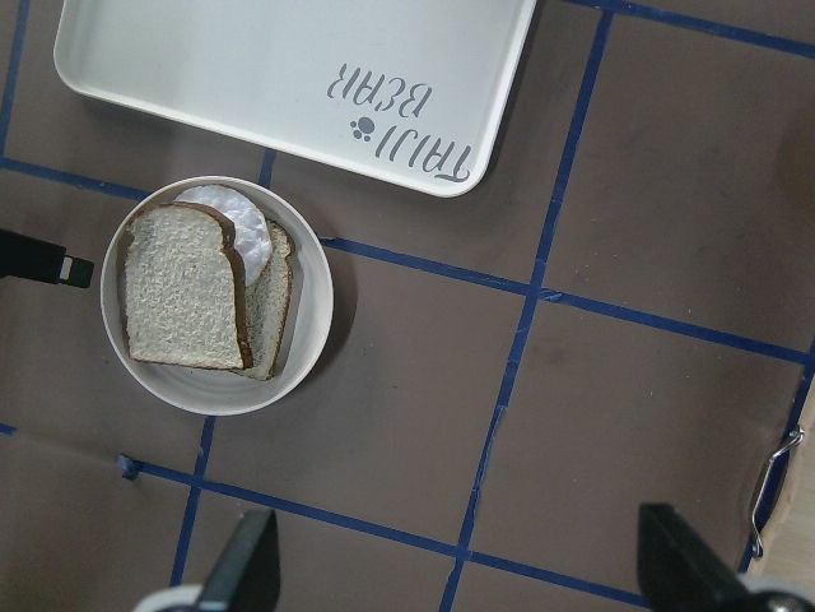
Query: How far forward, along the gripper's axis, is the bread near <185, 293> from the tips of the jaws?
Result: 324 mm.
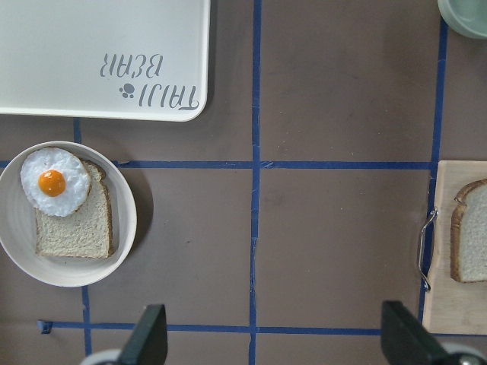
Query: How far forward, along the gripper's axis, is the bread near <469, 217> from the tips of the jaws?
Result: 288 mm.
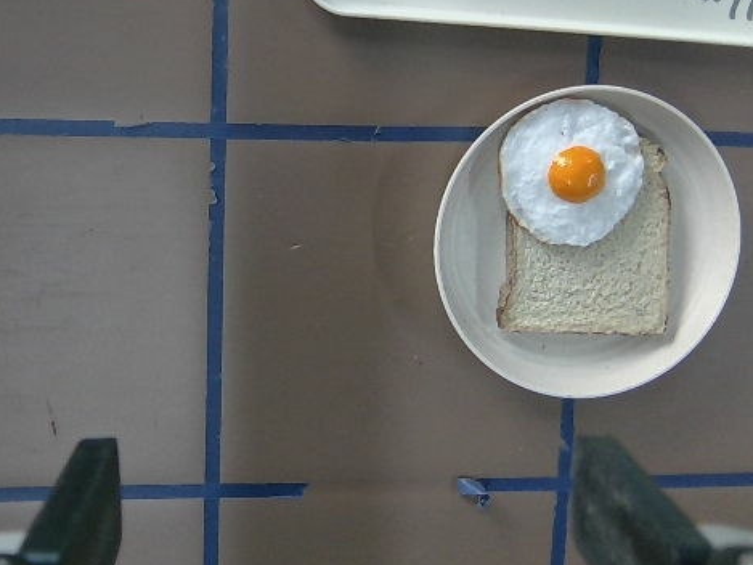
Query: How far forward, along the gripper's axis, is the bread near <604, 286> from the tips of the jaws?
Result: 314 mm.
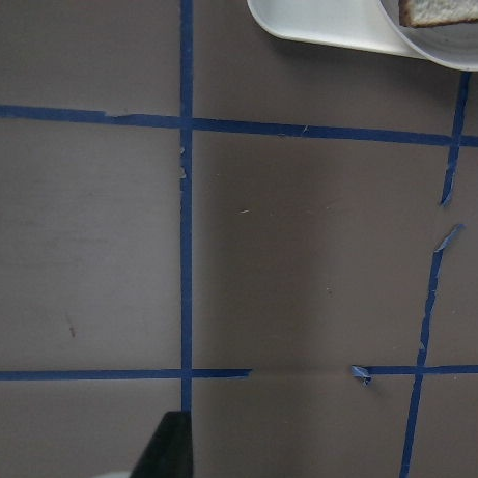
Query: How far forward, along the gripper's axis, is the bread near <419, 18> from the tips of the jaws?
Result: 235 mm.
